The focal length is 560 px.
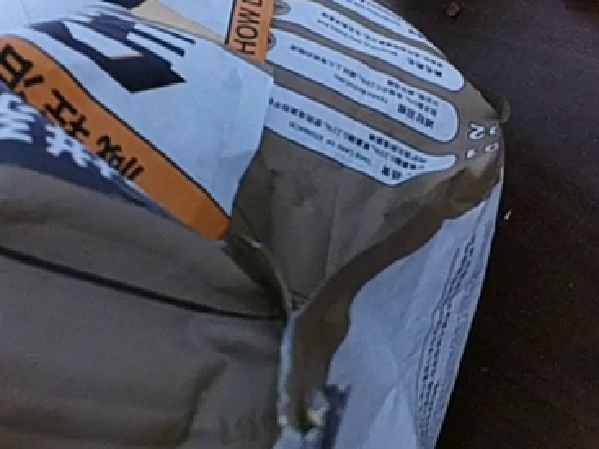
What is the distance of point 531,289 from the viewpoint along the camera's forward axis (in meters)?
0.207

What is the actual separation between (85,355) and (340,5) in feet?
0.617

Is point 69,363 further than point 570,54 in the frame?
No

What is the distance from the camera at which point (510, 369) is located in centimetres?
20.0

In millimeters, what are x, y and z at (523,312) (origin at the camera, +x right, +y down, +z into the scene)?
(88, 35, 206)

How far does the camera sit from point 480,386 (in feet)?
0.680

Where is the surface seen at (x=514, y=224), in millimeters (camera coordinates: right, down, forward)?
(91, 0, 223)

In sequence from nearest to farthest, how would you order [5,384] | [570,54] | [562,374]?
[5,384]
[562,374]
[570,54]

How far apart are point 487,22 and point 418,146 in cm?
15.9

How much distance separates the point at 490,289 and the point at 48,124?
0.192 metres

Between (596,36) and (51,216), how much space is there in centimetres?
24.8

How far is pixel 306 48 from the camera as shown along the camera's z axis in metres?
0.176

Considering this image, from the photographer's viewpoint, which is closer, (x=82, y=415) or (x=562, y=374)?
(x=82, y=415)

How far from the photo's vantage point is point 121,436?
57mm

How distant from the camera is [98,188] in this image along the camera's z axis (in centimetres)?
6.9

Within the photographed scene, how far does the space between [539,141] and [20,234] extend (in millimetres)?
223

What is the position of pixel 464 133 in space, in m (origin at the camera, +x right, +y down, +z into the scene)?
(0.056, -0.031, 0.181)

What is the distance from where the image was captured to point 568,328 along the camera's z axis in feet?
0.617

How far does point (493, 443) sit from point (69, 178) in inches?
7.34

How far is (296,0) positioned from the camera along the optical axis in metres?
0.198

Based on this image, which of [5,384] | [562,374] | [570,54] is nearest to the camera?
[5,384]

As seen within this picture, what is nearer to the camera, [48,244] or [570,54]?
[48,244]

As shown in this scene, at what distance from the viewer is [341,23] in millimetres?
200
